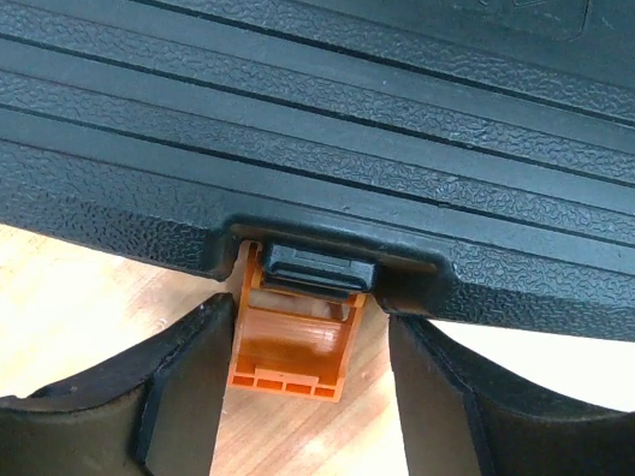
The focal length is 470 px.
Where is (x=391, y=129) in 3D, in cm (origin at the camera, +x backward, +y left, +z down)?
(-8.5, -1.3, -1.9)

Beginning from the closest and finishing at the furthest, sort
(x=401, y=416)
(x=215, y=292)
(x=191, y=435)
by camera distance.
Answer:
(x=191, y=435)
(x=401, y=416)
(x=215, y=292)

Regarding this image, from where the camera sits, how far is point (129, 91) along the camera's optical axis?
7.9cm

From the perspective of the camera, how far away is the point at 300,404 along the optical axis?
15.2cm

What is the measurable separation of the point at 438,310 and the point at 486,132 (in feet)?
0.114

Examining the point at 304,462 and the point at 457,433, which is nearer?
the point at 457,433

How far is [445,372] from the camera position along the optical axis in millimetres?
89

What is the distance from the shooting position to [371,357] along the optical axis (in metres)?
0.155

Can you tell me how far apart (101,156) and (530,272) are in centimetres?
7.9

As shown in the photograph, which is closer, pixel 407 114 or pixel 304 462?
pixel 407 114

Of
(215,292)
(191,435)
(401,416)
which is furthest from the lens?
(215,292)

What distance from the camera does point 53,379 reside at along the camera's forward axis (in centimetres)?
14.2

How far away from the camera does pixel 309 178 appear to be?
0.083 m

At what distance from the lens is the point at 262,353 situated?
0.444 ft

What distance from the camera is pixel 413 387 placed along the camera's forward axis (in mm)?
112

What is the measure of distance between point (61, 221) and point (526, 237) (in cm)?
8.3

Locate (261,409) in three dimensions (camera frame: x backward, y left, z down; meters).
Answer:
(-0.151, 0.018, 0.056)

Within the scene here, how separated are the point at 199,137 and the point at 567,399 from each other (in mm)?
74

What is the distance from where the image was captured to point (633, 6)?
0.091 meters

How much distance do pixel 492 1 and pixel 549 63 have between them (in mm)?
16

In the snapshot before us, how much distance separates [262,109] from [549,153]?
0.054 metres

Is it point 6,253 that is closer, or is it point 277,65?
point 277,65

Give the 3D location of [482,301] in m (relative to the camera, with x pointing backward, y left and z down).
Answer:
(-0.089, -0.031, 0.012)
